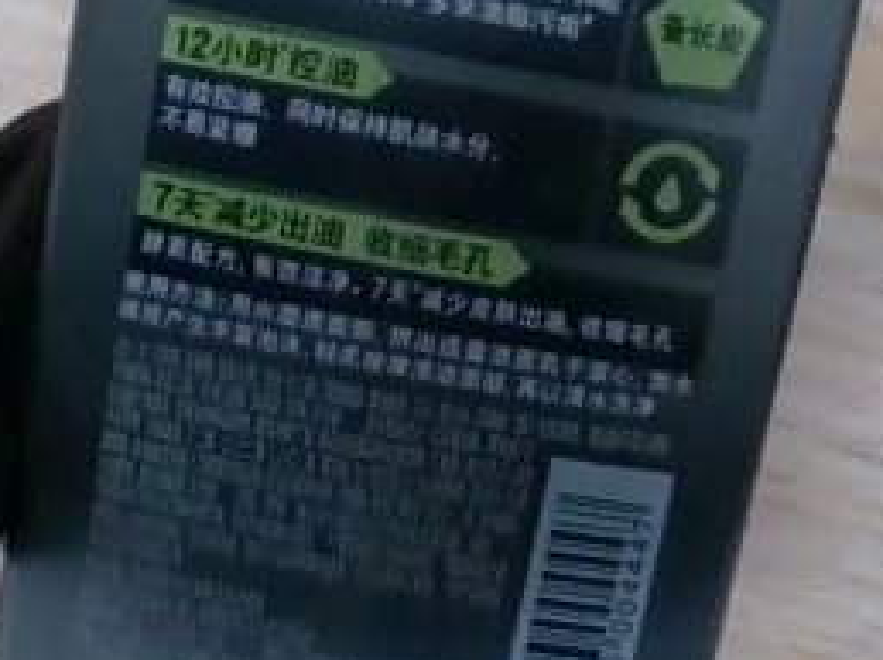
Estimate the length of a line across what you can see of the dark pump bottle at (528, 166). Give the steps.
Real size ≈ 5.7 cm
Opposite edges: (67, 99), (812, 208)
Size in the image = √((812 - 67)² + (208 - 99)²) = 753 px
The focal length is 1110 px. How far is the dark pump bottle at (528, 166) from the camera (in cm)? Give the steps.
Depth = focal length × real size / size in the image = 1110 × 5.7 / 753 = 8.4 cm
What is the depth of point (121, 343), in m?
0.087
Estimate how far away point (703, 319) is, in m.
0.085
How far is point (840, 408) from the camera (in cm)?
14.0
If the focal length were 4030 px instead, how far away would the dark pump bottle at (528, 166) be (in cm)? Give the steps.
Depth = focal length × real size / size in the image = 4030 × 5.7 / 753 = 30.5 cm
